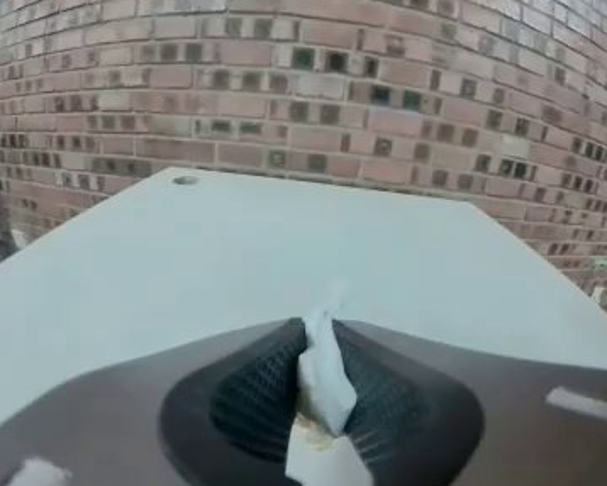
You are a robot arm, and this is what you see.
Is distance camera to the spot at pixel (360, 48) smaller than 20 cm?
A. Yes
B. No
B
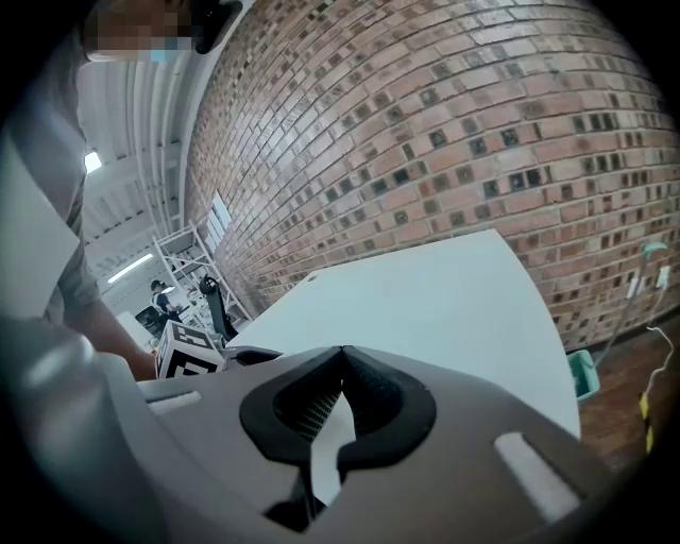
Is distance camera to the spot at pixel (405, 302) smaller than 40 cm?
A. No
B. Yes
B
